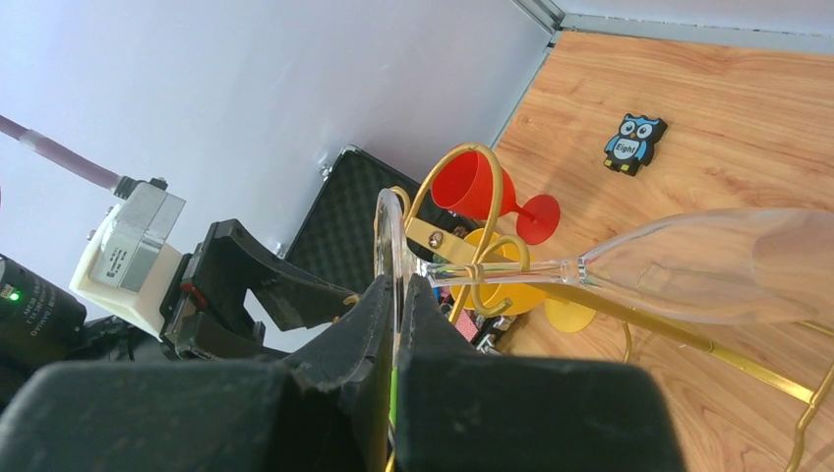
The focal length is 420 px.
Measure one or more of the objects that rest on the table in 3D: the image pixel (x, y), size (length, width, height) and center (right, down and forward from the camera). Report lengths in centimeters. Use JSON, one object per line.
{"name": "owl toy", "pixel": [632, 147], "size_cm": [6.9, 5.0, 2.0], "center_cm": [26.2, -10.7, 50.7]}

